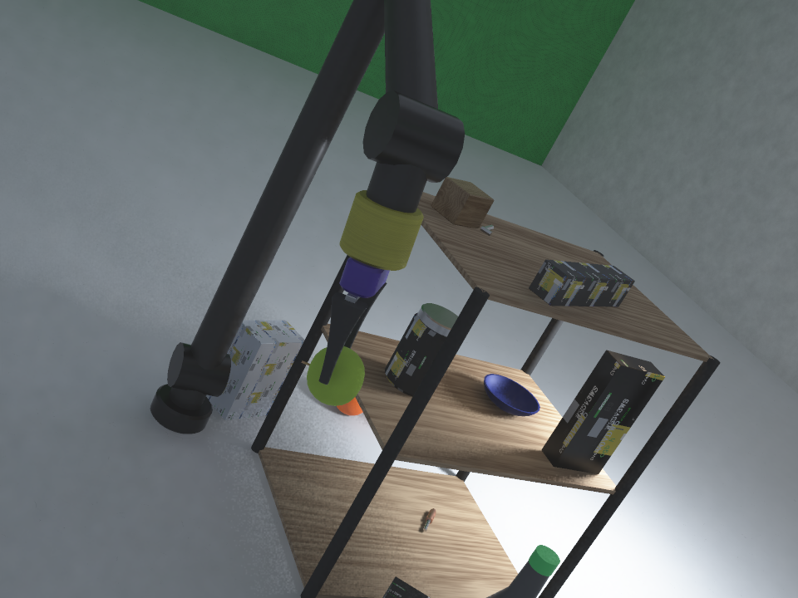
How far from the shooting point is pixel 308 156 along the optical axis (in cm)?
121.1

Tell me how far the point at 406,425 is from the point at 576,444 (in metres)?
0.32

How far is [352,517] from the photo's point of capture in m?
1.14

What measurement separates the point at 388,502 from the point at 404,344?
0.34m

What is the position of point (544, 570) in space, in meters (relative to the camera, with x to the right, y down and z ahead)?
(0.158, 0.295, 0.979)

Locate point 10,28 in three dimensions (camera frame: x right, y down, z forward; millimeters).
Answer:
(-1187, -827, 2748)

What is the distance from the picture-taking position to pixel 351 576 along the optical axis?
1272 millimetres

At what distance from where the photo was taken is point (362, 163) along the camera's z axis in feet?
10.80

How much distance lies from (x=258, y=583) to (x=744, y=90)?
344.0 centimetres

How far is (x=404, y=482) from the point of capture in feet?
5.08

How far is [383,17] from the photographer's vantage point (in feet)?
3.72

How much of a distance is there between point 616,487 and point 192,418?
64.6cm

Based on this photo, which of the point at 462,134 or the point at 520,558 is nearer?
the point at 462,134

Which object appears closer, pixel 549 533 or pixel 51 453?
pixel 51 453

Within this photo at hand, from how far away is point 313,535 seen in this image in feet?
4.31

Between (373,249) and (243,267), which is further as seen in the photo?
(243,267)

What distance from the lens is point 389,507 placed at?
1.46 metres
